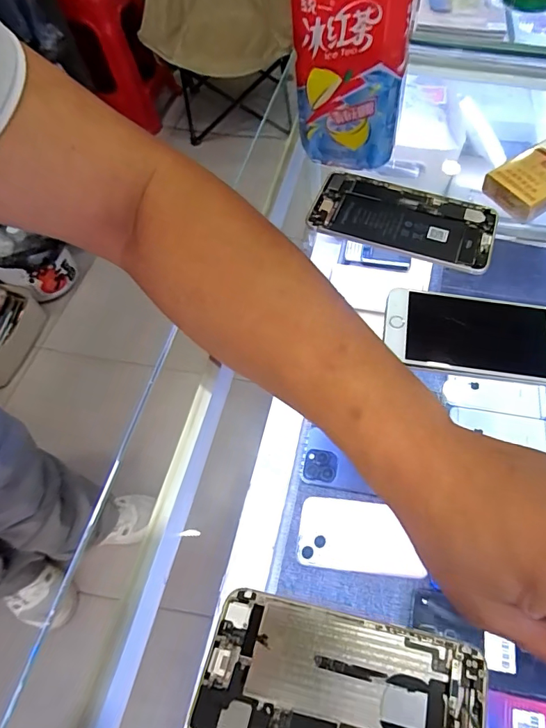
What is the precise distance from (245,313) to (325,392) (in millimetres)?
67

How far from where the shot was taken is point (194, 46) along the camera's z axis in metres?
1.66

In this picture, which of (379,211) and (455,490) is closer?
(455,490)

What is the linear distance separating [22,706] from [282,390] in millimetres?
1091

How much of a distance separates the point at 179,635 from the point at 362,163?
3.848 ft

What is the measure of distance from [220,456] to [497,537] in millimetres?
1142

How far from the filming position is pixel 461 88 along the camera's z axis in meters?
0.74

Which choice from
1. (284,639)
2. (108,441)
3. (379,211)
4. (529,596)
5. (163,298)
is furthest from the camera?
(108,441)

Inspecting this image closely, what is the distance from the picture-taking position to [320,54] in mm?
325

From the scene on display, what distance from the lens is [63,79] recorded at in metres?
0.26

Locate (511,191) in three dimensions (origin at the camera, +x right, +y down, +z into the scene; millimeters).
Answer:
(207, -150, 346)

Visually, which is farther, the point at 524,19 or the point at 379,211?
the point at 524,19

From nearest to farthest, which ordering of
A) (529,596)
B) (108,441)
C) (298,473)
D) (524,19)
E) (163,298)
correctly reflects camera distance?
(529,596), (163,298), (298,473), (524,19), (108,441)

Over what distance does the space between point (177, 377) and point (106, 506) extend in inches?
14.75

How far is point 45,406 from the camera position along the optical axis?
4.656ft

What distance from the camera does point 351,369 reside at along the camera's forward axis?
23.8 centimetres

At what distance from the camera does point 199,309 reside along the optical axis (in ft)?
0.91

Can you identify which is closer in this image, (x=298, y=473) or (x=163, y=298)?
(x=163, y=298)

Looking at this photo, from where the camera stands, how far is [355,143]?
1.239ft

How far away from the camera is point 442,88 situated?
0.72 metres

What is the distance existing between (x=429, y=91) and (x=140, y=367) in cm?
104.4

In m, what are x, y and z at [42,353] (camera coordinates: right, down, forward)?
(-0.660, -0.039, 1.453)

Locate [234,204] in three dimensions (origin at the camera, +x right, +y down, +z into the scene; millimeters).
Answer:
(-21, -102, 286)
